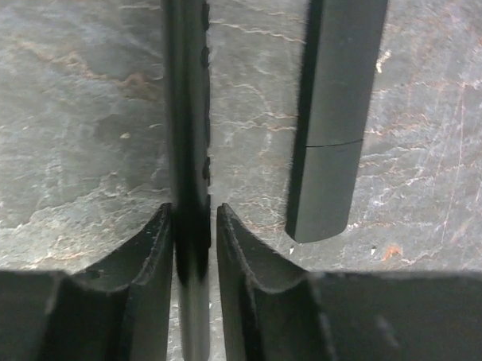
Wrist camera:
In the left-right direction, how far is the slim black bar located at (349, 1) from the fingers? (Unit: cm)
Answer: Looks like 6.7 centimetres to the right.
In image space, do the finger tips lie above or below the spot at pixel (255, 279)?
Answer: The finger tips appear above the spot at pixel (255, 279) in the picture.
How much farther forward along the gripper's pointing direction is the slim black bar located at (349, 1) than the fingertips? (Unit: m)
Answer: 0.070 metres.
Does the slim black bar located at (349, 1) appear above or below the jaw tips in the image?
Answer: The slim black bar located at (349, 1) appears above the jaw tips in the image.
